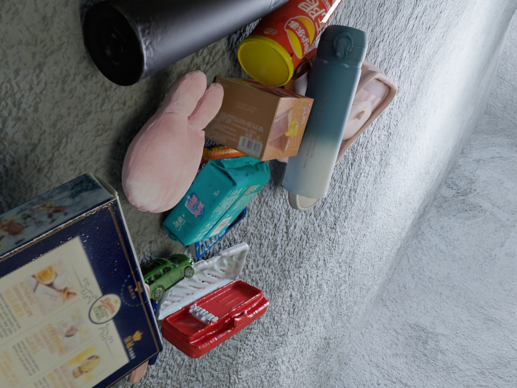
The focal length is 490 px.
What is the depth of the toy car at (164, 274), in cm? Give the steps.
Edges: (144, 281), (194, 267)
Physical size across the line of sight ≈ 6.5 cm
Apparent size = √((194 - 144)² + (281 - 267)²) = 52 px
Distance from the camera = focal length · physical size / apparent size = 490 · 6.5 / 52 = 61.2 cm
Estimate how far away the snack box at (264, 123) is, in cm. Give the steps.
Edges: (214, 80), (311, 110)
Physical size across the line of sight ≈ 12.6 cm
Apparent size = √((311 - 214)² + (110 - 80)²) = 102 px
Distance from the camera = focal length · physical size / apparent size = 490 · 12.6 / 102 = 60.5 cm
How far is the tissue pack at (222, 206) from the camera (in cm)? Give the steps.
Edges: (250, 156), (176, 241)
Physical size across the line of sight ≈ 13.9 cm
Apparent size = √((250 - 176)² + (241 - 156)²) = 113 px
Distance from the camera = focal length · physical size / apparent size = 490 · 13.9 / 113 = 60.3 cm
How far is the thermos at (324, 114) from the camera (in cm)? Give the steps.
Edges: (348, 27), (300, 195)
Physical size across the line of sight ≈ 22.9 cm
Apparent size = √((348 - 300)² + (195 - 27)²) = 175 px
Distance from the camera = focal length · physical size / apparent size = 490 · 22.9 / 175 = 64.1 cm
